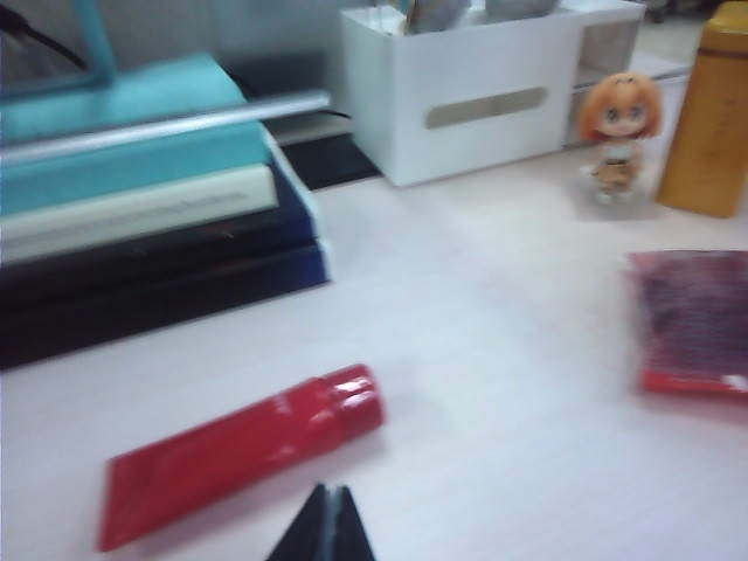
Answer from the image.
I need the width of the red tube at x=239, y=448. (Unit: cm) 3.3 centimeters
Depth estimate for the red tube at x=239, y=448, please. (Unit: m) 0.225 meters
